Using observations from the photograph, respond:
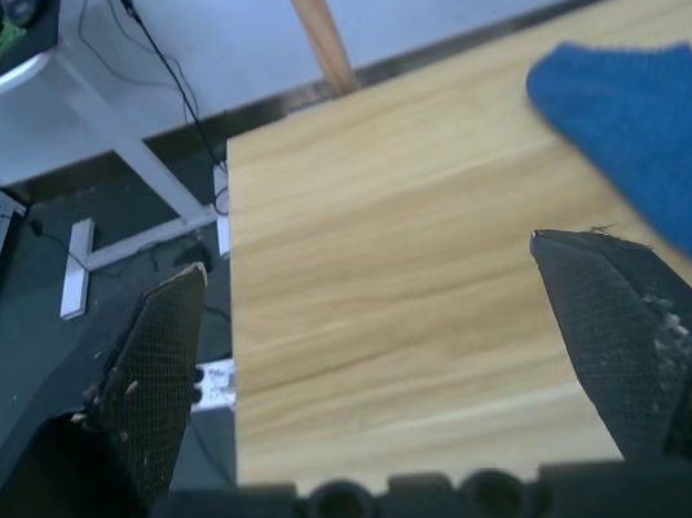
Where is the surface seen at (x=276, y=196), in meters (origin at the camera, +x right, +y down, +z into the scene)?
(-0.052, -0.046, 0.375)

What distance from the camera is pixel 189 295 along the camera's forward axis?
0.323ft

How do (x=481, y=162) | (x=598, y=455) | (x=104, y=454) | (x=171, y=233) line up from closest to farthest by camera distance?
(x=104, y=454) → (x=598, y=455) → (x=481, y=162) → (x=171, y=233)

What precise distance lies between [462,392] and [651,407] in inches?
7.95

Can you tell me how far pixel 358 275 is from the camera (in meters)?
0.320

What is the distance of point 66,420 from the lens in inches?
2.55

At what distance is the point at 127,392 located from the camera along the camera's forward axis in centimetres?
7.0

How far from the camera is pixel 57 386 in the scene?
0.218 ft

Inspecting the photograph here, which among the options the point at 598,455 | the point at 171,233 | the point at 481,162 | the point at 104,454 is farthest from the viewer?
the point at 171,233

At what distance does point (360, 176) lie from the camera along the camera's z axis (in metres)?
0.359

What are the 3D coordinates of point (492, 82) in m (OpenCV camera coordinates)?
(0.104, -0.126, 0.361)

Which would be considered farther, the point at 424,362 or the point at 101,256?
the point at 101,256

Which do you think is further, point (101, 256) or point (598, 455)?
point (101, 256)

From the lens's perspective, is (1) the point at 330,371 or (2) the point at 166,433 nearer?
(2) the point at 166,433

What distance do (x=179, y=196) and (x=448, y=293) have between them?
0.950 meters

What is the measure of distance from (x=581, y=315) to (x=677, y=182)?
233 mm

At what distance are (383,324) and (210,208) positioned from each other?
965 mm

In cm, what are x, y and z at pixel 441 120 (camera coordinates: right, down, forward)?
(6.8, -9.8, 36.0)

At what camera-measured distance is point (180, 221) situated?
1193 mm

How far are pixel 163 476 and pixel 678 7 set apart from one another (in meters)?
0.418

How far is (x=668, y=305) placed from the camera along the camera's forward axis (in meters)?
0.069

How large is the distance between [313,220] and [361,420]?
0.460 ft

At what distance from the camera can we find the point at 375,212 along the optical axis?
340mm
